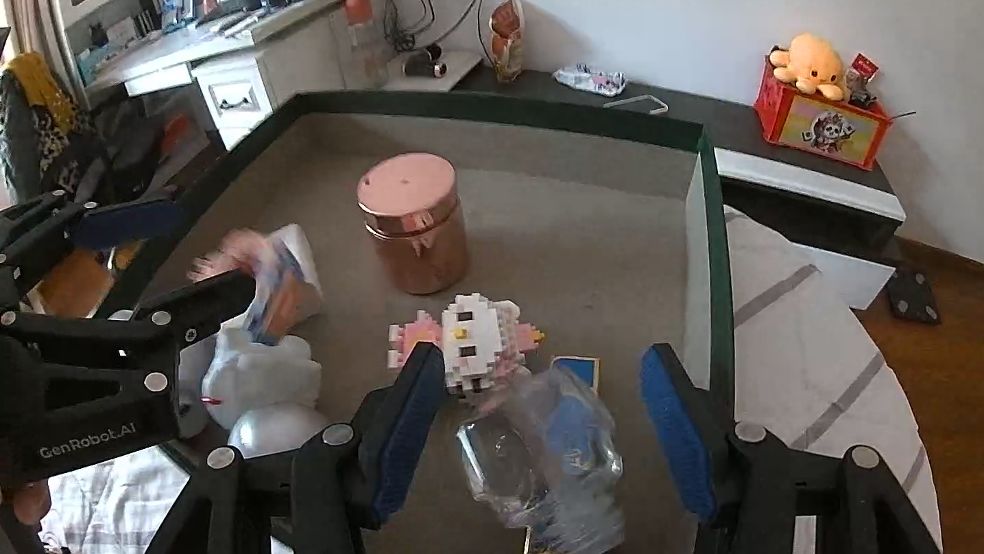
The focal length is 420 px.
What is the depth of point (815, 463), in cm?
6.4
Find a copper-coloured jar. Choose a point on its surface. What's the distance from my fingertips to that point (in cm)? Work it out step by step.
Where the fingertips would meet: pixel (543, 363), depth ≈ 12.9 cm
Copper-coloured jar: pixel (409, 201), depth ≈ 16.7 cm
Ahead = object depth - fingertip depth = 16.7 - 12.9 = 3.8 cm
Right of the fingertips ≈ -5.4 cm
Down from the fingertips ≈ -5.5 cm
Straight-line distance = √(ahead² + right² + down²) = √(3.8² + (-5.4)² + (-5.5)²) = 8.6 cm
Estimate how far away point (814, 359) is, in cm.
16.6
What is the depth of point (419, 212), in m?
0.17
